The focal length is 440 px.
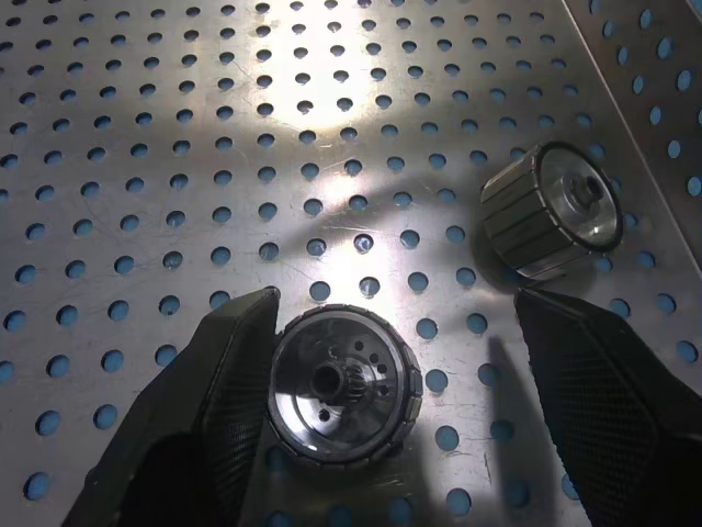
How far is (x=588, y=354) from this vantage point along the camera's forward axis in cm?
7.5

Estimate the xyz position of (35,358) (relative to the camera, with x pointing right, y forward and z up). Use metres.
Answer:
(-0.088, 0.118, -0.026)

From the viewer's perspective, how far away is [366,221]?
0.14 metres

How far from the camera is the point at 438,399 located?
11.6 cm

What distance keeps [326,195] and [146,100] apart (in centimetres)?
8.1

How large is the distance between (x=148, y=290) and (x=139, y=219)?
26 mm

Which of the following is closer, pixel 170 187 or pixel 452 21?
pixel 170 187

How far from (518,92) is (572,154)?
0.178 feet

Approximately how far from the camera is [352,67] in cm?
16.9

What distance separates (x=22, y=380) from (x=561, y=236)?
5.89 inches

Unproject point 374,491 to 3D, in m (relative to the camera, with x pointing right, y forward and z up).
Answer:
(0.006, 0.106, -0.056)

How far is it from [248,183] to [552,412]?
0.11 metres

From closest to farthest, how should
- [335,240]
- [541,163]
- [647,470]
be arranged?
[647,470] < [541,163] < [335,240]

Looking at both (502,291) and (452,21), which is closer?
(502,291)

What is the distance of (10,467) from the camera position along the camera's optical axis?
0.11 meters

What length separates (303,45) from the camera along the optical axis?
0.17m

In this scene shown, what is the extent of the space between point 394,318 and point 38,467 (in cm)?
10.0

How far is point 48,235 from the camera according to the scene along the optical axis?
134mm

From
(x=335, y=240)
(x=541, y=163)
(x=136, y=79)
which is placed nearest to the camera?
(x=541, y=163)

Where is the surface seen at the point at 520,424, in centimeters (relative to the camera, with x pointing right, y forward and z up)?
(4.5, 11.4, -4.2)

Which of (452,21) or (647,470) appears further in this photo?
(452,21)

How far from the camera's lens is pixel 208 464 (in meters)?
0.06

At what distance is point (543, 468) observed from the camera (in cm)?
10.9
